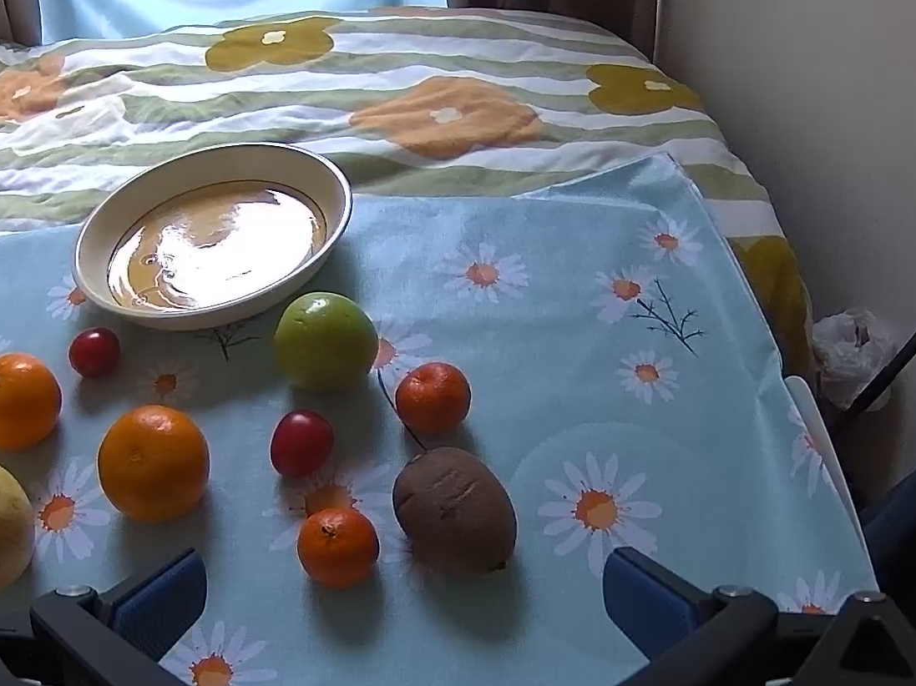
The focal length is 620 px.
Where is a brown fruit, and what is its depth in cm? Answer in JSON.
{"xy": [453, 510], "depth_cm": 26.7}
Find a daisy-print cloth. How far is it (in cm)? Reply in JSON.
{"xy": [559, 326], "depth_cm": 37.9}
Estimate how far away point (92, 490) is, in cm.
31.4
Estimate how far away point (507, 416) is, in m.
0.339
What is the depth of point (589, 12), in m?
1.285
